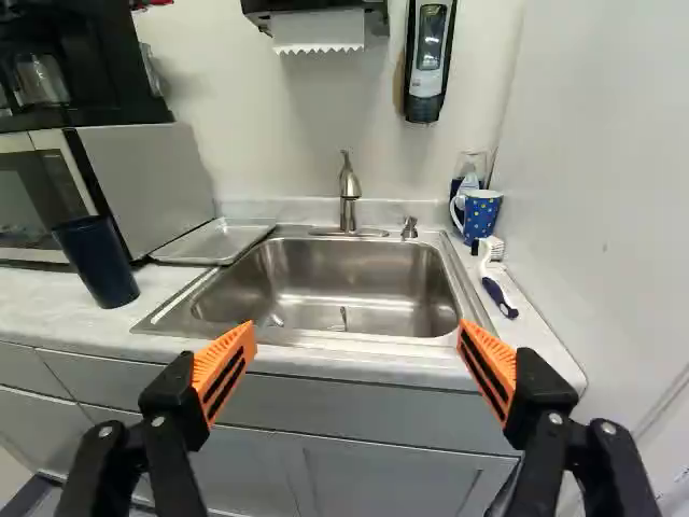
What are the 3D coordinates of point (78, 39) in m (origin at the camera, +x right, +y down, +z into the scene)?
(-0.583, -0.485, 0.502)

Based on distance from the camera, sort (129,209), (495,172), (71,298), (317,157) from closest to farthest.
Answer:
1. (71,298)
2. (129,209)
3. (495,172)
4. (317,157)

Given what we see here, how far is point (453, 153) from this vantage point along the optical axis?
787 millimetres

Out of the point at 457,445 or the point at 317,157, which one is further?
the point at 317,157

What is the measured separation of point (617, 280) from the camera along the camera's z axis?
0.309 meters

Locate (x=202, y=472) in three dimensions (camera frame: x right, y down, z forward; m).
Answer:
(-0.377, 0.506, 0.629)

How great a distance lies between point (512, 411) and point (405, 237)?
0.708m

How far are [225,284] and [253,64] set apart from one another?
0.642 meters

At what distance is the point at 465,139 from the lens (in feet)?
2.502

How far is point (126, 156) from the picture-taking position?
0.579 metres

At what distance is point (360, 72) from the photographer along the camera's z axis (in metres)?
0.717

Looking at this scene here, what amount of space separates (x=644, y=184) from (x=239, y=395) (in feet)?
2.105

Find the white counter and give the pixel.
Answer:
(27, 302)

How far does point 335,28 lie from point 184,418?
708 mm

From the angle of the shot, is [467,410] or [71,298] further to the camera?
[71,298]

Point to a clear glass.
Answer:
(472, 164)

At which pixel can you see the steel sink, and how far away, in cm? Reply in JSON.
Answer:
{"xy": [322, 284], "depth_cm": 85.6}

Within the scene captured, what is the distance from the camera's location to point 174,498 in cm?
7.9

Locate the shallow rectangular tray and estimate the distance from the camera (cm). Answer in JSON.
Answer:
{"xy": [216, 240], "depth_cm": 79.6}

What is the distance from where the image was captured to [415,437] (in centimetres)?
45.3

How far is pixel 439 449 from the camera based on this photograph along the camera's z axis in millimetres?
471
